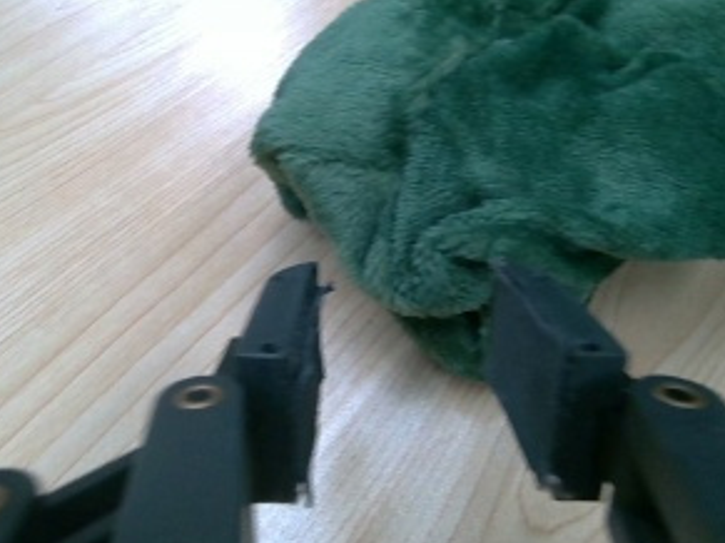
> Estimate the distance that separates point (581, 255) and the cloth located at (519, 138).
0.036 meters
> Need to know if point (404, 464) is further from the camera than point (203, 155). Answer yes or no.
no
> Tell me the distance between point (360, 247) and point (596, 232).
0.051 meters
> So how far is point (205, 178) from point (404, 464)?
0.119 meters
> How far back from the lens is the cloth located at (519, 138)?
0.127 meters
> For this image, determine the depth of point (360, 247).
0.116 meters
